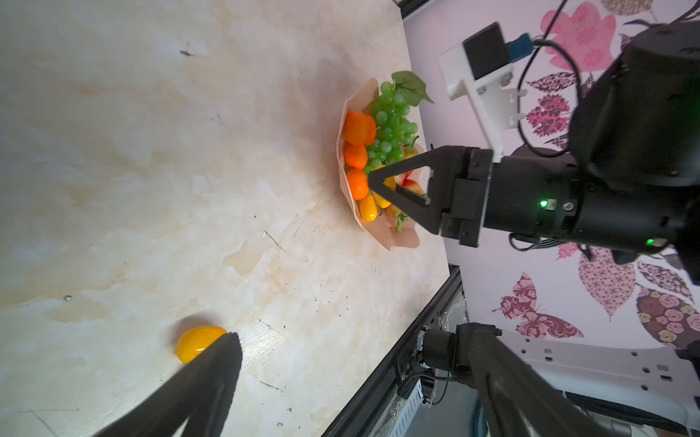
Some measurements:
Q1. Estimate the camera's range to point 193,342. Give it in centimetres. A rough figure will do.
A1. 19 cm

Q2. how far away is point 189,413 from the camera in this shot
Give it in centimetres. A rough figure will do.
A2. 7 cm

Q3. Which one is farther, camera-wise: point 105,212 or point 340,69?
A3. point 340,69

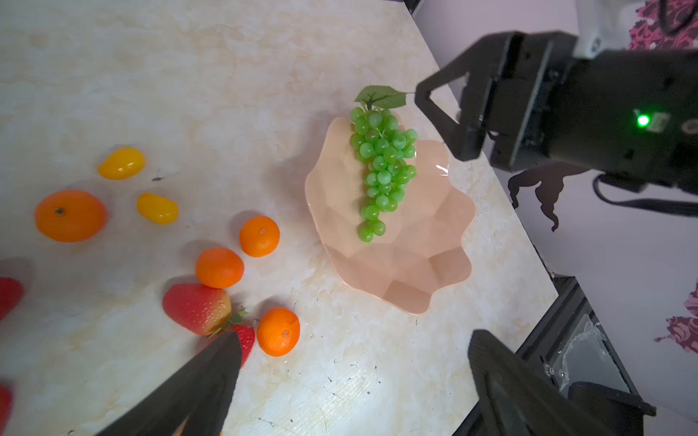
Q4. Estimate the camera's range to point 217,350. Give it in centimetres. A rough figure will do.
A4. 9 cm

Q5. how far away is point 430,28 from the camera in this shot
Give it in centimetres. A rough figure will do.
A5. 62 cm

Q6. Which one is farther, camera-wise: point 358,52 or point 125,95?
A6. point 358,52

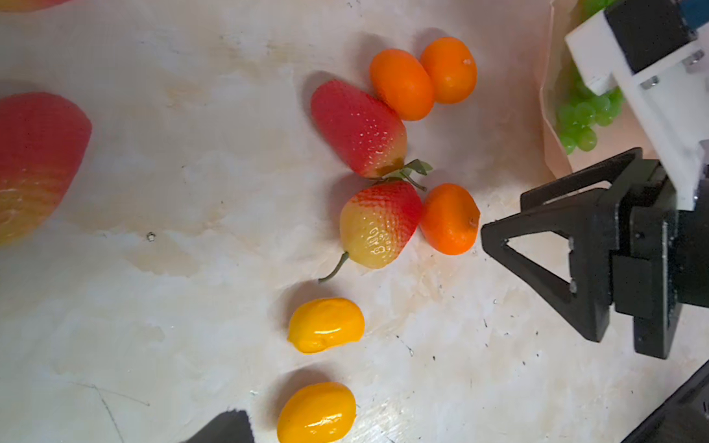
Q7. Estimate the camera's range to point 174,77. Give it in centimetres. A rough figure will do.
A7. 22 cm

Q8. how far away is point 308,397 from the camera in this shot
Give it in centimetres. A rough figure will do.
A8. 23 cm

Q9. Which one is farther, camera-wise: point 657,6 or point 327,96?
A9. point 327,96

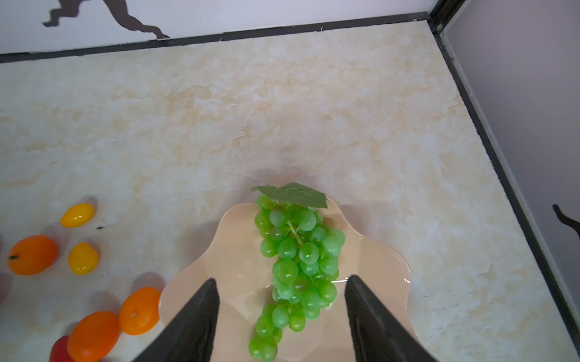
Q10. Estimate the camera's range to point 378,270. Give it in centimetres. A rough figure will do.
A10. 22 cm

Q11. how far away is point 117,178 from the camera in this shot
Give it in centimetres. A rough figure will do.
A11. 30 cm

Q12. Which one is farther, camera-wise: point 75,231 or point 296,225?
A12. point 75,231

